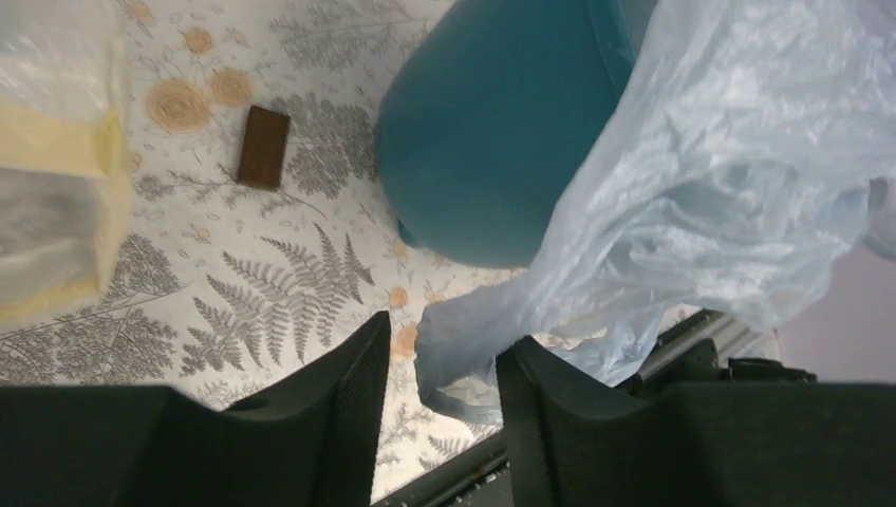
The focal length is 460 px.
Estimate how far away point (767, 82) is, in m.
0.11
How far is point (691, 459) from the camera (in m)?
0.04
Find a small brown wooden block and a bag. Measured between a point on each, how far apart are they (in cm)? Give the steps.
Small brown wooden block: pixel (259, 171), depth ≈ 33.5 cm
Bag: pixel (760, 143), depth ≈ 11.3 cm
Difference across the image ≈ 22.2 cm
Depth difference = 33.5 − 11.3 = 22.2 cm
Distance = √(difference across the image² + depth difference²) = √(22.2² + 22.2²) = 31.4 cm
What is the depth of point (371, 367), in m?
0.11
